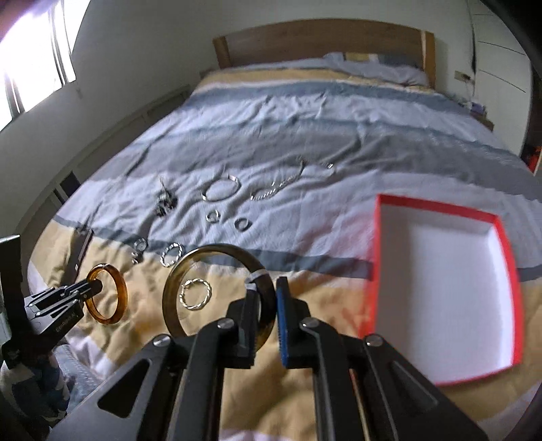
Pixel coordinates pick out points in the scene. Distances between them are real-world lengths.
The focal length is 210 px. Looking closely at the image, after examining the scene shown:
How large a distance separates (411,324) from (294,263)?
5.71 inches

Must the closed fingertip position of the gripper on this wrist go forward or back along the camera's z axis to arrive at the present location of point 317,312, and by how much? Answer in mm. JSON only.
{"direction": "forward", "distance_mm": 53}

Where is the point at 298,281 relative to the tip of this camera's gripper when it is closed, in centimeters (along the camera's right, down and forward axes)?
(3.0, 1.8, 7.8)

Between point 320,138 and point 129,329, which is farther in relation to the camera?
point 320,138

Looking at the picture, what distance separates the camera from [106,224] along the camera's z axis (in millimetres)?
350

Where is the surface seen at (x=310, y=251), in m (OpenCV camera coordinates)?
(0.048, 0.027, 0.232)

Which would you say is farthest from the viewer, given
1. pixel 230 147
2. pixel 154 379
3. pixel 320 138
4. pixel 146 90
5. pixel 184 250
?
pixel 146 90

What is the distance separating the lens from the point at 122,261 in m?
0.274

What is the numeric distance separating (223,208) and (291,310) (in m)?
0.246

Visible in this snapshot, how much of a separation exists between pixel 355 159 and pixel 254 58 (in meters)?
1.636

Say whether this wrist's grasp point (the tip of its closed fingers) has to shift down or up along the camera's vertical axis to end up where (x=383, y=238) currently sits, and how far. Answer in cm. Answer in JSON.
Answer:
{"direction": "up", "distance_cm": 2.4}

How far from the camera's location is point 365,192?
0.931ft

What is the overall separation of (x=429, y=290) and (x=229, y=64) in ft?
6.572

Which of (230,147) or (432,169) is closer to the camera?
(432,169)

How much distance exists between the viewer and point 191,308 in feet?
0.682

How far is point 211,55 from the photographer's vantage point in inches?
54.32

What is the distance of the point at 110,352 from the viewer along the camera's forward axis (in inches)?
6.88

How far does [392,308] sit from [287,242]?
141 millimetres

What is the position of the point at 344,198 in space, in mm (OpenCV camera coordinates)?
(109, -42, 282)

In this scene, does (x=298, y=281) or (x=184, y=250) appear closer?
(x=298, y=281)

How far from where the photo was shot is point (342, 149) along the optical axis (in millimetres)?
370

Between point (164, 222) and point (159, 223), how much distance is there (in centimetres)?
1.0

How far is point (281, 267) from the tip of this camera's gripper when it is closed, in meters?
0.096

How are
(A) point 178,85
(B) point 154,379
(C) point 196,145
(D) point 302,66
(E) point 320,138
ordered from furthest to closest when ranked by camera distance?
(A) point 178,85
(D) point 302,66
(C) point 196,145
(E) point 320,138
(B) point 154,379

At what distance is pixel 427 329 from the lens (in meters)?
0.145

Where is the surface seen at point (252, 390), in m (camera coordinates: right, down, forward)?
(-0.013, 0.136, 0.135)

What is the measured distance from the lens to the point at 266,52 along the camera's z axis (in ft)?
4.073
